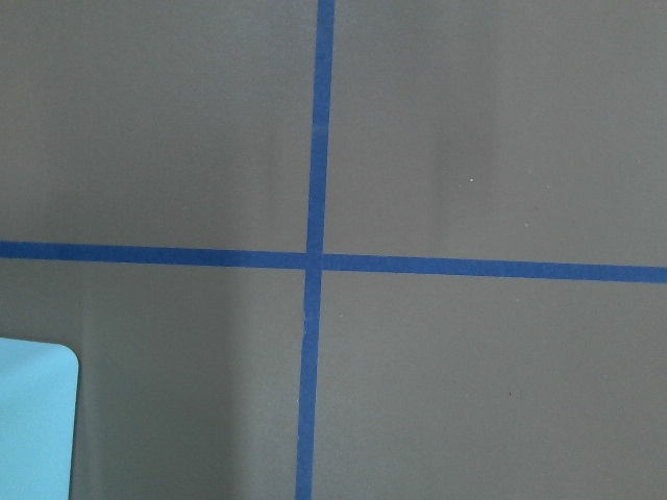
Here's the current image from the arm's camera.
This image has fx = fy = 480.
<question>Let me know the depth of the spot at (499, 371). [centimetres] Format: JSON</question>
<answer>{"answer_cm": 30.2}</answer>
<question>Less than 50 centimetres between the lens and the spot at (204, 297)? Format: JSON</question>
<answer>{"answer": true}</answer>
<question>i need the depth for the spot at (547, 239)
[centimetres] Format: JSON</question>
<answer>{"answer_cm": 29.7}</answer>
